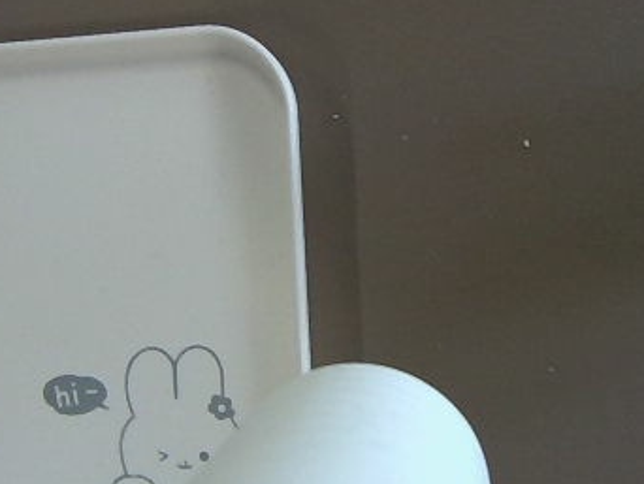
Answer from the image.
Could you figure out which of the spot at pixel <379, 370> and the spot at pixel <400, 439> is farther away? Format: JSON
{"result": "spot at pixel <379, 370>"}

Could you figure out which of the spot at pixel <612, 31> and the spot at pixel <100, 242> is farther away? Format: JSON
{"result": "spot at pixel <100, 242>"}

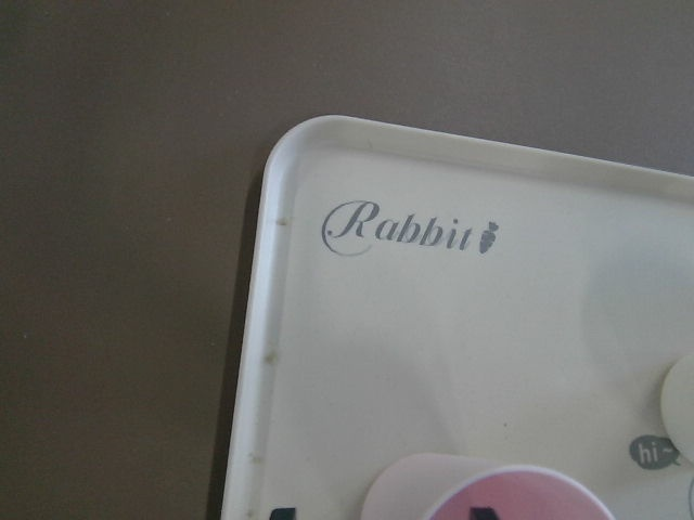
Could you figure out which of the spot at pixel <170, 425> and the spot at pixel <468, 313> is farther away? Format: JSON
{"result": "spot at pixel <468, 313>"}

Could you figure out which of the spot at pixel <26, 478> and the spot at pixel <522, 339> is farther away? Format: JSON
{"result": "spot at pixel <522, 339>"}

